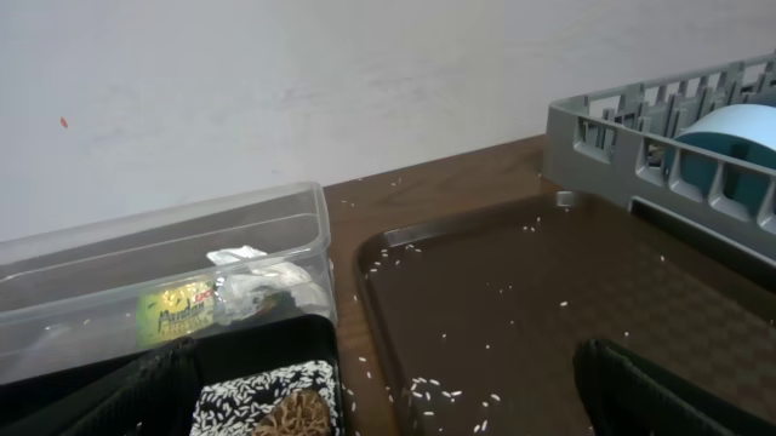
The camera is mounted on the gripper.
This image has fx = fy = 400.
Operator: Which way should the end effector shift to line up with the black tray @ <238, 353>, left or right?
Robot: left
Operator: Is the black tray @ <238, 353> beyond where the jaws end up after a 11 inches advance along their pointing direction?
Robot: no
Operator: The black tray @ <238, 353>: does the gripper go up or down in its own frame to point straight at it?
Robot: down
